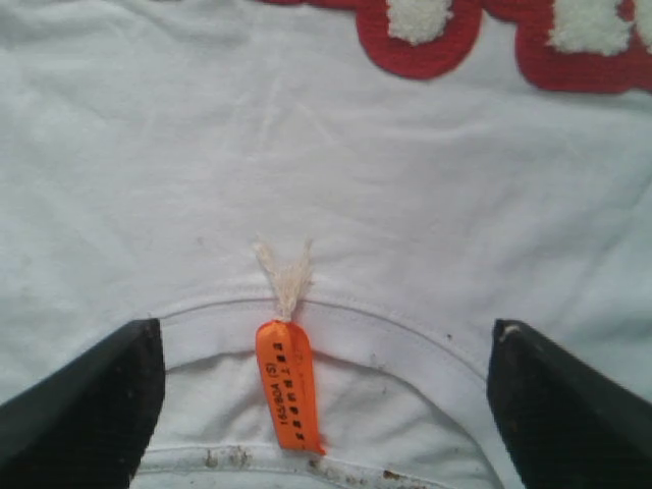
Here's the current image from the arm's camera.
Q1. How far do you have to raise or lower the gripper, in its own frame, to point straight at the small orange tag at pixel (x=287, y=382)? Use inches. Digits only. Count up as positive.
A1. -1.5

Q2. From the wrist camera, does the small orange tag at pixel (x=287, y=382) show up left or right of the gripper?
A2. left

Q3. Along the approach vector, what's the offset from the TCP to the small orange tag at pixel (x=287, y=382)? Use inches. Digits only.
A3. 1.5

